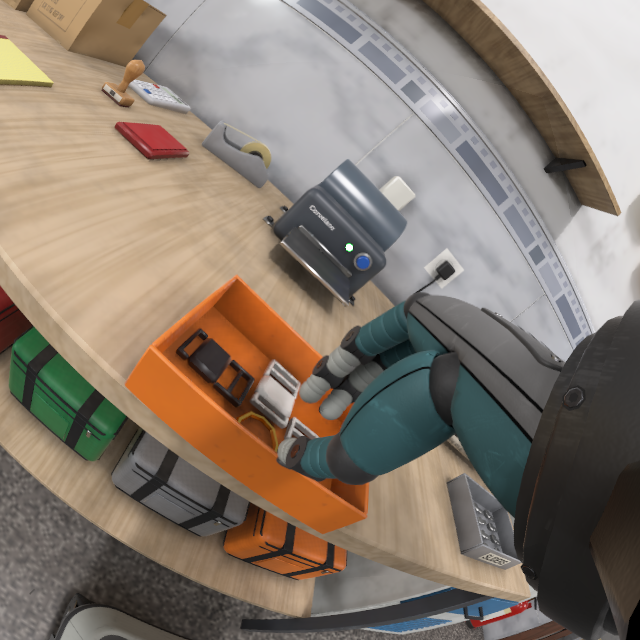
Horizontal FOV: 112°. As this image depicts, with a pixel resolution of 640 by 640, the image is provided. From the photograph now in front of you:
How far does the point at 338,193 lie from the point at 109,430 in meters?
0.554

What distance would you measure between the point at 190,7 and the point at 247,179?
56.0 cm

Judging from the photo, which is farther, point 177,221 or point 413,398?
point 177,221

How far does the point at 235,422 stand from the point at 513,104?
0.886 meters

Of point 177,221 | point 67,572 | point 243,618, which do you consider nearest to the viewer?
point 177,221

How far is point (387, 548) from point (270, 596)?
613 mm

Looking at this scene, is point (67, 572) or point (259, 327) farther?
point (67, 572)

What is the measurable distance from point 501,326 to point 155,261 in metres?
0.255

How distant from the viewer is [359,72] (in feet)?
1.954

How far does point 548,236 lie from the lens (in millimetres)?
710

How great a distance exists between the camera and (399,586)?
2.123 ft

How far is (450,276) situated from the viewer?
31.46 inches

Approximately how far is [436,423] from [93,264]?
229mm

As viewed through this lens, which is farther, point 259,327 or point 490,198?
point 490,198

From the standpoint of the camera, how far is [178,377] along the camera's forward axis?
0.148 m

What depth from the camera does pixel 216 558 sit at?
22.55 inches

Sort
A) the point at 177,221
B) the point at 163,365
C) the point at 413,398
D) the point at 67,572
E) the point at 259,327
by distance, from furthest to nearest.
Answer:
the point at 67,572 → the point at 177,221 → the point at 259,327 → the point at 163,365 → the point at 413,398

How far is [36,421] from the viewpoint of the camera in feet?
1.526

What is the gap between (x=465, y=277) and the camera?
0.796 meters

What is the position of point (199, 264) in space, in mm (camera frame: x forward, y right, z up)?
(293, -114, 52)

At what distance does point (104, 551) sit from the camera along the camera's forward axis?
56.5 centimetres

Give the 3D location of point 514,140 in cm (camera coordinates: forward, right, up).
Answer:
(62.7, 47.9, 44.2)

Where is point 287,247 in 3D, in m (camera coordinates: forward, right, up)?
(0.399, -0.040, 0.090)
